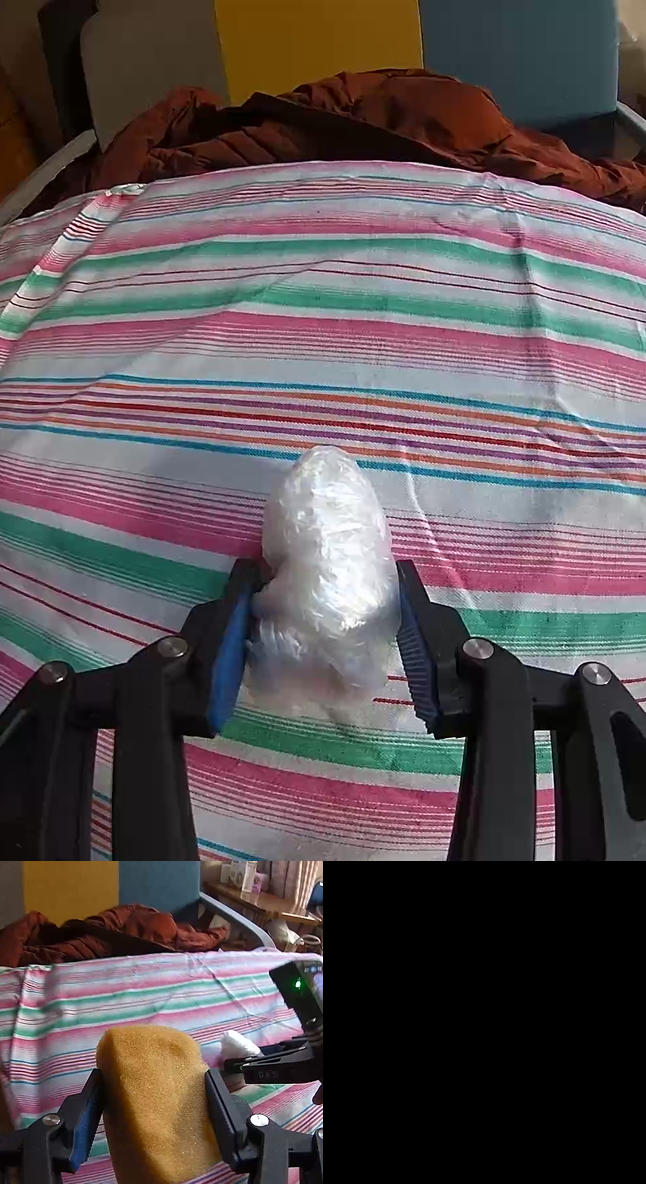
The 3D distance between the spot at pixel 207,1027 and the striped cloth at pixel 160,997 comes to 9.5 cm.
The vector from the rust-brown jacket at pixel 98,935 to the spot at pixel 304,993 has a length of 48.7 cm.
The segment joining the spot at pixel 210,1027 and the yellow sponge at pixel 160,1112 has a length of 26.7 cm.
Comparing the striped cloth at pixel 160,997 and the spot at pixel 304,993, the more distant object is the striped cloth at pixel 160,997.
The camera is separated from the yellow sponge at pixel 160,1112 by 9.5 cm.
